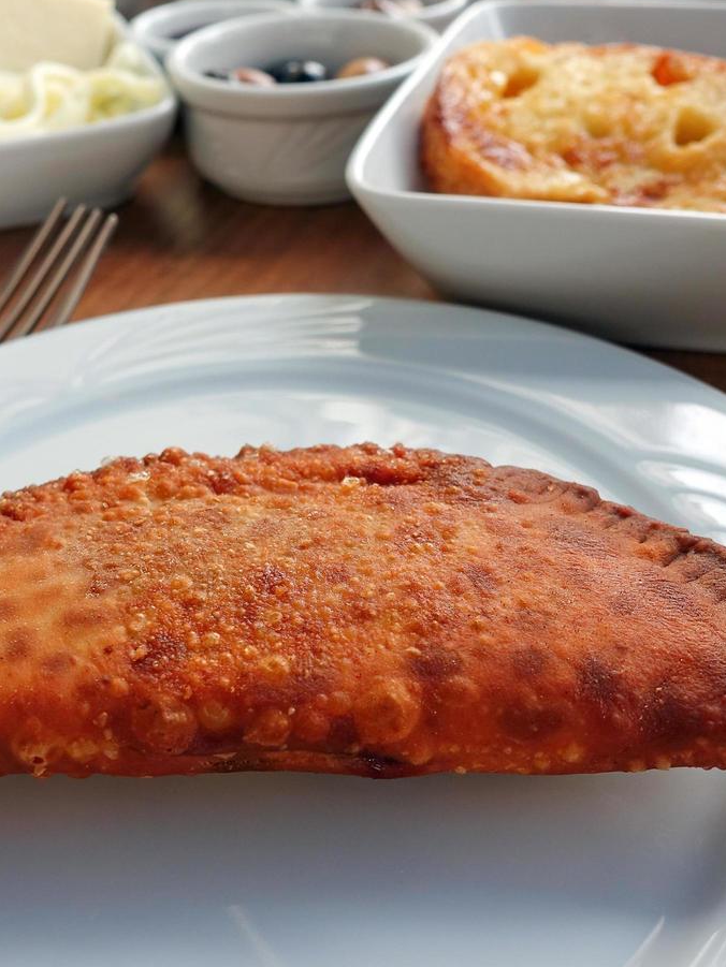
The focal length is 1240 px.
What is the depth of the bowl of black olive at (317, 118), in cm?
46.6
